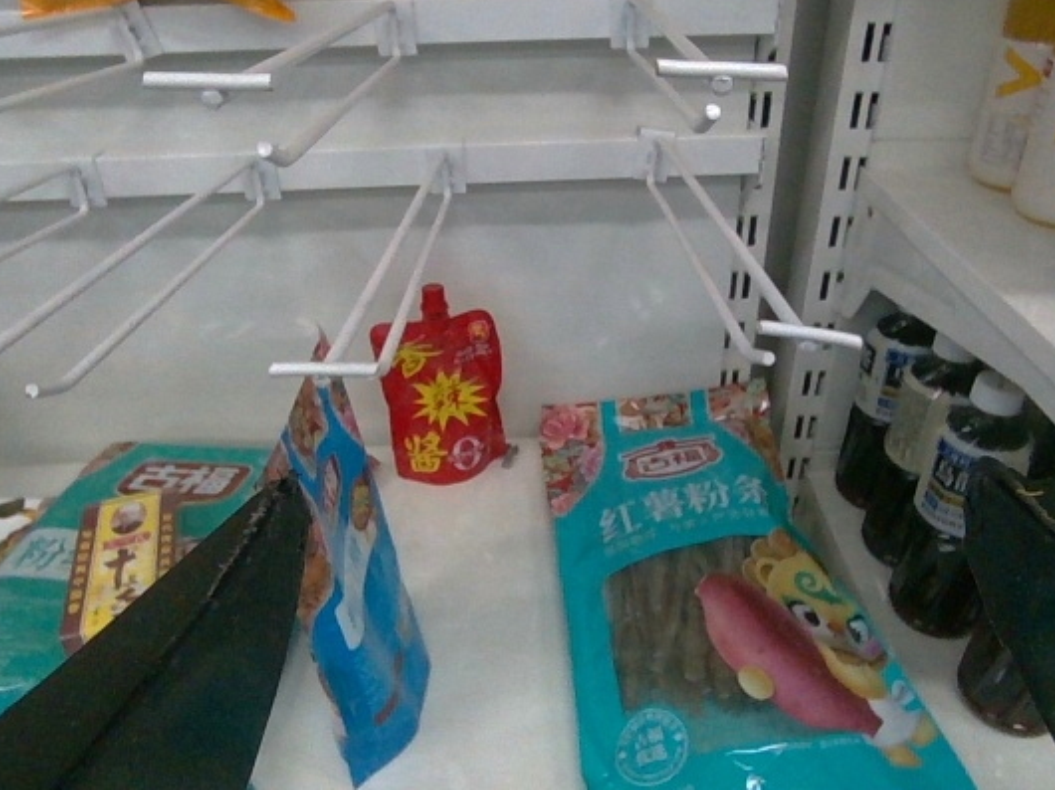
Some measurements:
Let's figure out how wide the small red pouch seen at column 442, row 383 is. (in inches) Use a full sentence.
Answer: A grasp on the small red pouch seen at column 442, row 383 requires a jaw opening of about 3.6 inches.
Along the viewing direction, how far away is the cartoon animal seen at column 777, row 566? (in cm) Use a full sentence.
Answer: In this image, the depth of the cartoon animal seen at column 777, row 566 is roughly 52.4 centimeters.
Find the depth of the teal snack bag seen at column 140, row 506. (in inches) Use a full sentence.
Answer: The teal snack bag seen at column 140, row 506 has a depth from the camera of 21.0 inches.
